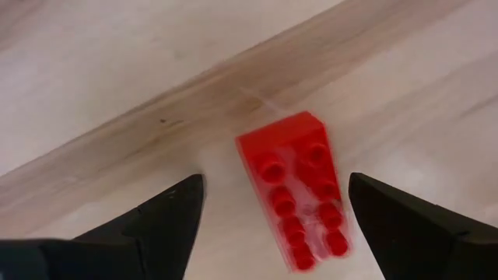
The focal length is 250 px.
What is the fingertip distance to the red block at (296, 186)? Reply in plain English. approx 0.6 in
